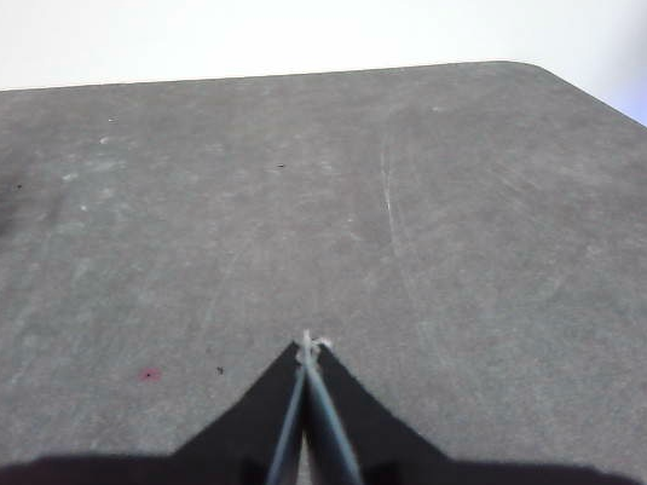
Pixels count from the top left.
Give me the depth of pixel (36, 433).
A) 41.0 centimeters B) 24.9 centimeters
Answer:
B) 24.9 centimeters
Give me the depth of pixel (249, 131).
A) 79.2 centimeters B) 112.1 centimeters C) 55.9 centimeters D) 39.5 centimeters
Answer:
C) 55.9 centimeters
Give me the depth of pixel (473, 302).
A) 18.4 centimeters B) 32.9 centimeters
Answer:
B) 32.9 centimeters
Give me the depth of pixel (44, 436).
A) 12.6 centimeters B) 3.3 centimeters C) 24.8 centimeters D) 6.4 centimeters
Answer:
C) 24.8 centimeters
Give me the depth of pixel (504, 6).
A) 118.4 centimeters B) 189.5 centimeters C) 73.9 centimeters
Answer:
C) 73.9 centimeters
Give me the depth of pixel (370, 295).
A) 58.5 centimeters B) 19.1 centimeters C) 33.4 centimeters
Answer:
C) 33.4 centimeters
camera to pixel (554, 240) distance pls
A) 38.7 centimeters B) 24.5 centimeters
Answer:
A) 38.7 centimeters
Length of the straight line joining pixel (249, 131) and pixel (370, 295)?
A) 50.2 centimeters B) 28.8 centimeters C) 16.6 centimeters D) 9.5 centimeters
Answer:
B) 28.8 centimeters
